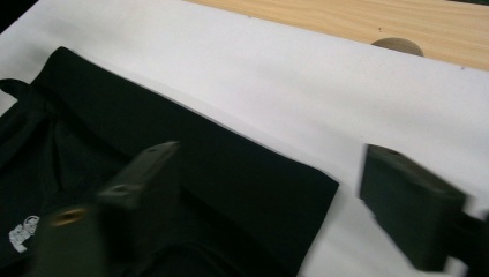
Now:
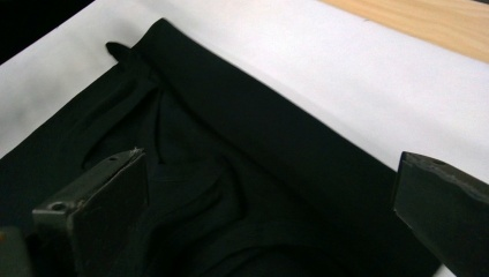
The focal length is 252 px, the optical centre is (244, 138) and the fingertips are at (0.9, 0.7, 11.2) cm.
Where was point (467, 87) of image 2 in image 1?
[335, 62]
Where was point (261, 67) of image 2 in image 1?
[158, 78]
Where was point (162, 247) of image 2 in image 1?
out of view
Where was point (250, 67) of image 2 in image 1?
[148, 80]
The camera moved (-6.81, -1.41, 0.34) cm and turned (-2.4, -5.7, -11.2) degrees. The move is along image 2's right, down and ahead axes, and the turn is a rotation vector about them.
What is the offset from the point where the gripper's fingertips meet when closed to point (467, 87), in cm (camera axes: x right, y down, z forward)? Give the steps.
Match in image 1: (335, 62)
Lens distortion: small
Without the rotation = (335, 62) rotated by (2.4, 5.7, 11.2) degrees = (381, 70)
Disparity in x = 381 - 467 = -86 px
Pixels from centre = 381 - 244 = 137 px
Depth = (focal length * move right - pixels from centre * move ahead) / disparity = (252 * (-6.81) - 137 * 0.34) / (-86) = (-1716.12 - 46.58) / (-86) = -1762.7 / (-86) = 20.5 cm
Right of the camera ~ 18.4 cm
Down from the camera ~ -4.2 cm
Offset = (right, down, depth) - fingertips = (18.4, -4.2, 20.5) - (0.9, 0.7, 11.2) = (17.5, -4.9, 9.3) cm
Is that point where the fingertips would close? no
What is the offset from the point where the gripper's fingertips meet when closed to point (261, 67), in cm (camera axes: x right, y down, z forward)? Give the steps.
Match in image 1: (158, 78)
Lens distortion: small
Without the rotation = (158, 78) rotated by (2.4, 5.7, 11.2) degrees = (198, 55)
Disparity in x = 198 - 261 = -63 px
Pixels from centre = 198 - 244 = -46 px
Depth = (focal length * move right - pixels from centre * move ahead) / disparity = (252 * (-6.81) - (-46) * 0.34) / (-63) = (-1716.12 - (-15.64)) / (-63) = -1700.48 / (-63) = 27.0 cm
Right of the camera = (x - centre x) * depth / focal length = (261 - 244) * 27.0 / 252 = 1.8 cm
Down from the camera = (y - centre y) * depth / focal length = (67 - 138) * 27.0 / 252 = -7.6 cm
Offset = (right, down, depth) - fingertips = (1.8, -7.6, 27.0) - (0.9, 0.7, 11.2) = (0.9, -8.3, 15.8) cm
Is that point where the fingertips would close? no
